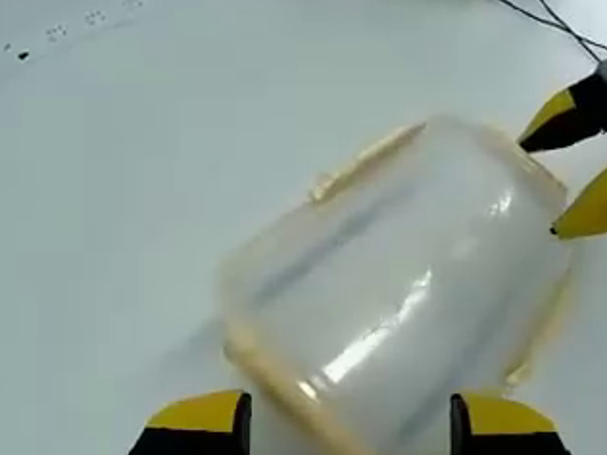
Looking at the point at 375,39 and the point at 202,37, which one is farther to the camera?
the point at 375,39

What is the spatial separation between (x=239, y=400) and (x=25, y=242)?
18.0cm

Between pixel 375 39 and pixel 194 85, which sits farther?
pixel 375 39

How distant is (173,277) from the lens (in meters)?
0.21

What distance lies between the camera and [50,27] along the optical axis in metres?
0.31

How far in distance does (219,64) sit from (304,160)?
0.396 feet

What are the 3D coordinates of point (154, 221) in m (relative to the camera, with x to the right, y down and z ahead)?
(-0.086, -0.003, 0.225)

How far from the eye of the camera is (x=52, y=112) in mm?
257

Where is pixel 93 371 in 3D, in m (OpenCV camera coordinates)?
(-0.106, 0.071, 0.174)

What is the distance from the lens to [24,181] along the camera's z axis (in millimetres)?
222

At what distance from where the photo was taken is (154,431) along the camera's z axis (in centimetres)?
8.6

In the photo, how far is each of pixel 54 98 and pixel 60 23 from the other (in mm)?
127

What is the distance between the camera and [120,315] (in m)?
0.19

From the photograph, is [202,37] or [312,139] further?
[202,37]

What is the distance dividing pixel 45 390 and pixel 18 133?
0.610ft

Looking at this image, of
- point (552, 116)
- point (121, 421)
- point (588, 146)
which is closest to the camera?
point (121, 421)

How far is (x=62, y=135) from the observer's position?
246 millimetres

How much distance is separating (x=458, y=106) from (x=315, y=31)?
154mm

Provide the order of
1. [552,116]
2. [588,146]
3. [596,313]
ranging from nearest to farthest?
[552,116], [596,313], [588,146]

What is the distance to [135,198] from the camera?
0.23 m

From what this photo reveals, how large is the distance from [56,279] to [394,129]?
0.837ft

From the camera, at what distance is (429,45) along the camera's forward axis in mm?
388

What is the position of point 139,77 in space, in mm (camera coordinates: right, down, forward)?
(-133, -115, 288)
